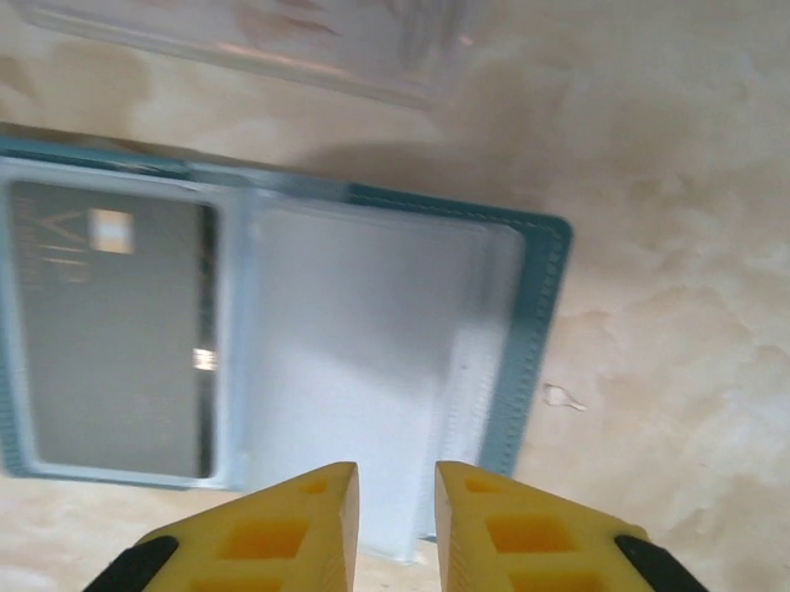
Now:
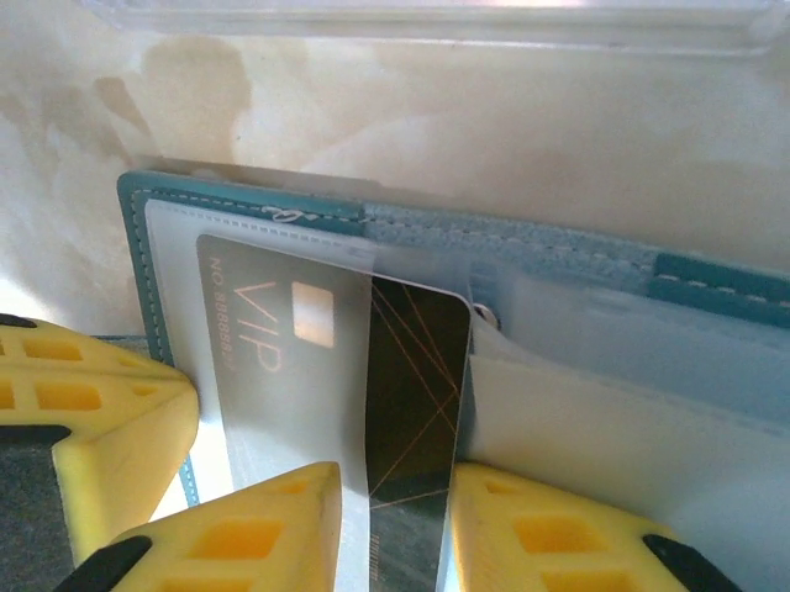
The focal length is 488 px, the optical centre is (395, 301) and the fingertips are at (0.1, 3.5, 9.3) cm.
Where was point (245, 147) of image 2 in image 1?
[137, 125]
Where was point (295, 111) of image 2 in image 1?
[185, 107]
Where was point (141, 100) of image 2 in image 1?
[41, 79]
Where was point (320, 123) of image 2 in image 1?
[204, 117]
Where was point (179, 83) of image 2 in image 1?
[84, 74]
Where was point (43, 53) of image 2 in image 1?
out of view
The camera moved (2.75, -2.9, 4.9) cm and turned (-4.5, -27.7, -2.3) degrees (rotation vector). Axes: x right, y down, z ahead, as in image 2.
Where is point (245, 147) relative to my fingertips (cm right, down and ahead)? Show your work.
In image 1: (137, 125)
Lens distortion: small
Corrected for the turn = (137, 125) rotated by (4.5, 27.7, 2.3) degrees = (397, 98)
Shift in x = 397 - 245 = 152 px
Pixels from centre = 397 - 395 = 2 px
Depth = (focal length * move right - pixels from centre * move ahead) / shift = (488 * 2.75 - 2 * 4.9) / 152 = (1342 - 9.8) / 152 = 1332.2 / 152 = 8.8 cm
Right of the camera = (x - centre x) * depth / focal length = (245 - 395) * 8.8 / 488 = -2.7 cm
Down from the camera = (y - centre y) * depth / focal length = (147 - 301) * 8.8 / 488 = -2.8 cm
From the fingertips = (right, down, depth) - fingertips = (-2.7, -2.8, 8.8) - (0.1, 3.5, 9.3) = (-2.8, -6.3, -0.5) cm
Is that point where the fingertips would close? no
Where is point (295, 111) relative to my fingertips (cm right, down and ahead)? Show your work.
In image 1: (185, 107)
Lens distortion: small
Corrected for the turn = (185, 107) rotated by (4.5, 27.7, 2.3) degrees = (438, 74)
Shift in x = 438 - 295 = 143 px
Pixels from centre = 438 - 395 = 43 px
Depth = (focal length * move right - pixels from centre * move ahead) / shift = (488 * 2.75 - 43 * 4.9) / 143 = (1342 - 210.7) / 143 = 1131.3 / 143 = 7.9 cm
Right of the camera = (x - centre x) * depth / focal length = (295 - 395) * 7.9 / 488 = -1.6 cm
Down from the camera = (y - centre y) * depth / focal length = (111 - 301) * 7.9 / 488 = -3.1 cm
From the fingertips = (right, down, depth) - fingertips = (-1.6, -3.1, 7.9) - (0.1, 3.5, 9.3) = (-1.7, -6.6, -1.4) cm
Is that point where the fingertips would close? no
